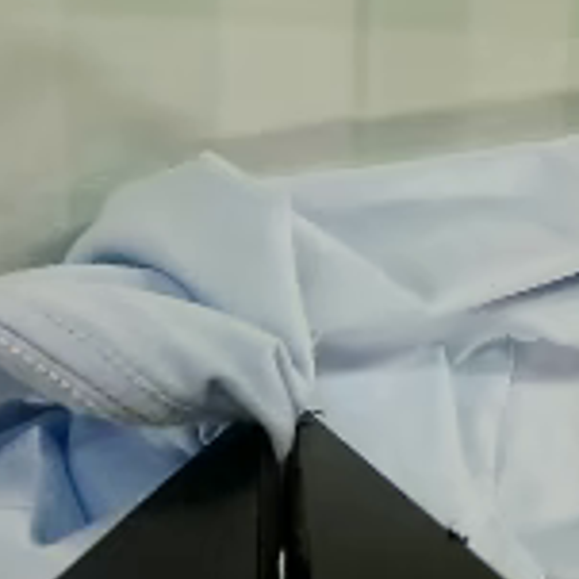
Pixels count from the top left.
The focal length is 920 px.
[request] depth check: point (523,113) vs point (120,189), which is farther
[reply] point (523,113)
[request] Point (147,47) and point (381,162): which of them is farther from the lens?
[reply] point (381,162)
[request] What's the z-distance of point (193,116) from the camera, in millimeters? No need to be exact. Just the number.
[reply] 225
[request] is point (21,147) closer than 400 mm to the camera
[reply] yep
[request] Camera distance of point (534,101), in millimeters? No need to be exact. Just the number.
[reply] 277
